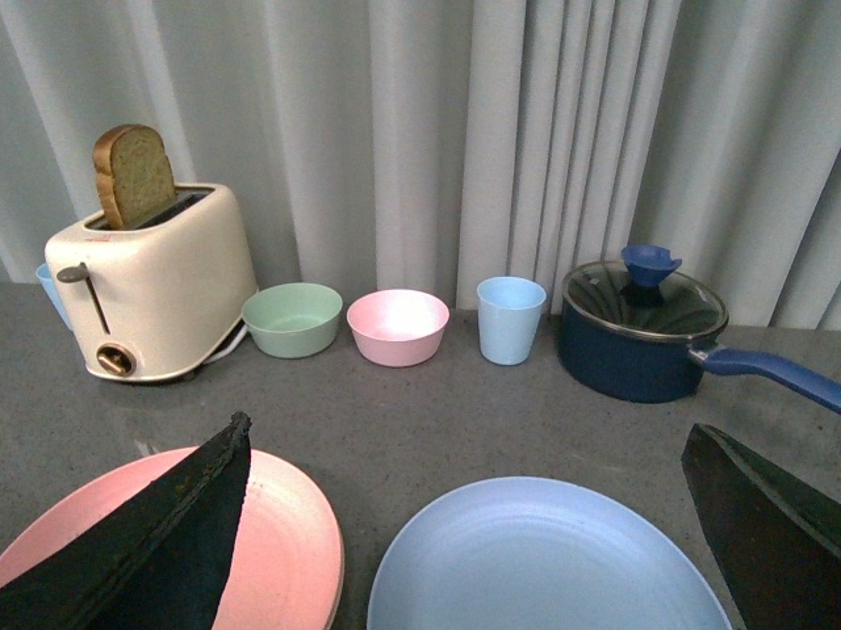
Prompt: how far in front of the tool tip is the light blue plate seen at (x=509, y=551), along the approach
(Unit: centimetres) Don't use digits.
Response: seventeen centimetres

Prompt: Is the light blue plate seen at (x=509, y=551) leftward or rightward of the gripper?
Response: right

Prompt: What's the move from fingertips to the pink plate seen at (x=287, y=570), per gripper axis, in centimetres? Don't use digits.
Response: ten centimetres to the left, twenty-seven centimetres down and fifteen centimetres forward

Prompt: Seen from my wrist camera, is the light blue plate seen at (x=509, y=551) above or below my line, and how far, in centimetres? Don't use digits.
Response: twenty-seven centimetres down

